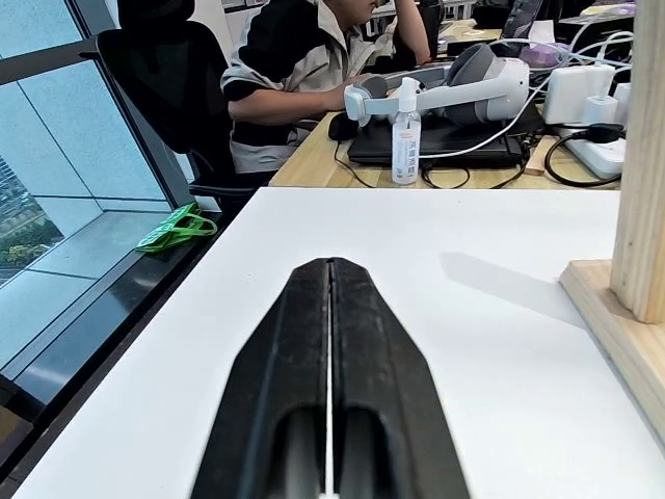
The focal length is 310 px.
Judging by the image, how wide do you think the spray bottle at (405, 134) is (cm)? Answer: It's about 3.8 cm across.
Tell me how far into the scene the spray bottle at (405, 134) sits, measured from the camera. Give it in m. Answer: 0.434 m.
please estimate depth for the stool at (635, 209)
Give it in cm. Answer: Maybe 19.3 cm.
